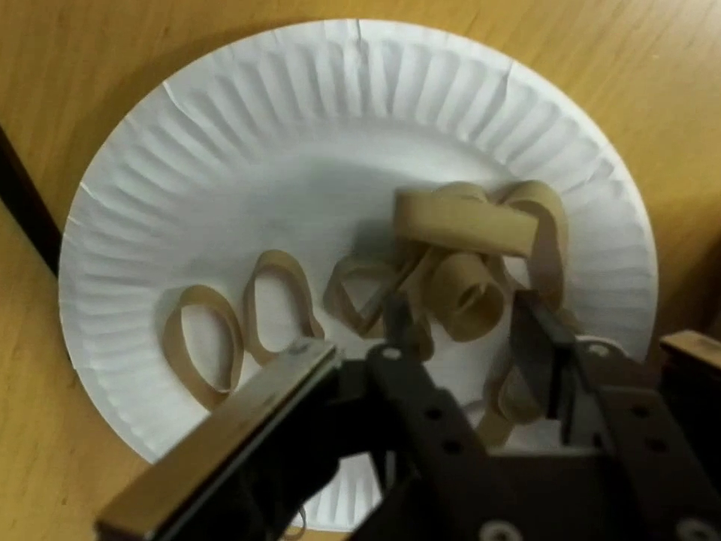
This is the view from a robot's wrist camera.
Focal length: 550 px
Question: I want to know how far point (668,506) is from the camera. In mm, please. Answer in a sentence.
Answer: Along the camera's viewing axis, point (668,506) is 73 mm out.

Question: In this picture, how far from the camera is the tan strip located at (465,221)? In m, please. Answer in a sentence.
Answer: The depth of the tan strip located at (465,221) is 0.180 m.

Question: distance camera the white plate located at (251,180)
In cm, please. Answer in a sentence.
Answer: Along the camera's viewing axis, the white plate located at (251,180) is 20.2 cm out.

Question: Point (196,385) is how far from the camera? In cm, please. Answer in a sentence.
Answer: From the lens, point (196,385) is about 23.4 cm away.

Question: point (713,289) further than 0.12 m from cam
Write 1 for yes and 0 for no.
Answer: 1

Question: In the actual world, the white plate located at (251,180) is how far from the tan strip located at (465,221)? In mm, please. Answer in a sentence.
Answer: Measured point to point, the white plate located at (251,180) and the tan strip located at (465,221) are 79 mm apart.

